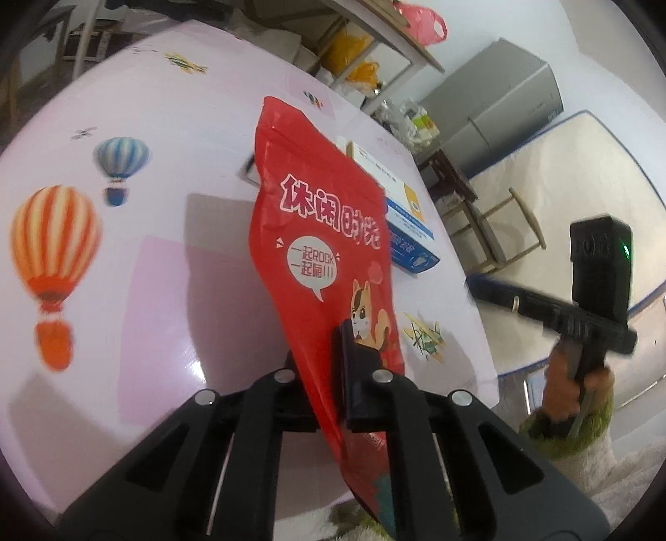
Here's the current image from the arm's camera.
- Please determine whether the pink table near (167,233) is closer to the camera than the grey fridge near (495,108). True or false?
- True.
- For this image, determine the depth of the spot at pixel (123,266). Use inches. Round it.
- 4 inches.
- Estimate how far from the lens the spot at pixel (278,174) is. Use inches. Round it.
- 4 inches.
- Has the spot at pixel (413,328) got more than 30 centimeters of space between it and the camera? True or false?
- False.
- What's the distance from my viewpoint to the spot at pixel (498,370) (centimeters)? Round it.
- 129 centimeters.
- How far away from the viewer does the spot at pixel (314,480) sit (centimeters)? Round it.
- 10 centimeters.
